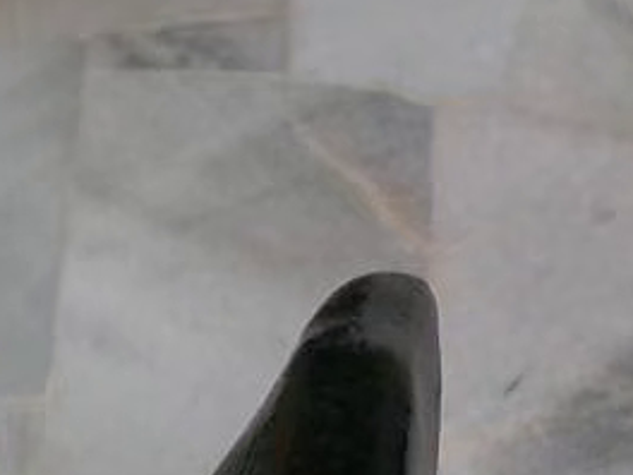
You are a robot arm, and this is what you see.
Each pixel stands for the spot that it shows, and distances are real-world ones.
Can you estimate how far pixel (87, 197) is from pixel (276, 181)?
Best guess: 184 millimeters.
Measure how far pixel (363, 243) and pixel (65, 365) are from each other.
I get 286 millimeters.
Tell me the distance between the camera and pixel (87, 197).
I'd say 897 millimeters.
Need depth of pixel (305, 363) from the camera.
It's roughly 73 millimeters from the lens.
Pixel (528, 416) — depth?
Roughly 686 millimeters.
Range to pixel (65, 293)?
Estimated at 883 millimeters.
